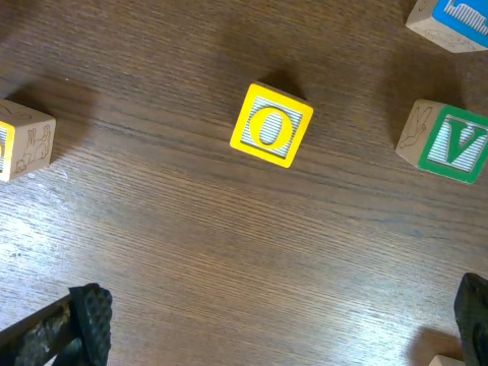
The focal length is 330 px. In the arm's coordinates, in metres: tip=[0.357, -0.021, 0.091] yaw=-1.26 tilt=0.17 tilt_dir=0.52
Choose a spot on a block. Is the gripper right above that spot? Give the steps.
Block: at (0, 132)
Where the gripper would land: (277, 191)
Offset right in the image ≈ -0.130 m
Offset up in the image ≈ 0.037 m
Image right, in the arm's axes = (cos(yaw), sin(yaw)) = (cos(-1.26), sin(-1.26)) = (0.306, -0.952)
Image up, in the arm's axes = (-sin(yaw), cos(yaw)) = (0.952, 0.306)
Move = offset right * image right + offset up * image up = -0.130 * (0.306, -0.952) + 0.037 * (0.952, 0.306) = (-0.005, 0.135) m
New position = tip + move = (0.357, -0.021) + (-0.005, 0.135) = (0.352, 0.114) m
Length of the move = sqrt((-0.005)^2 + 0.135^2) = 0.135 m
Lined up (within 0.02 m)? 0.135 >= 0.02, so no
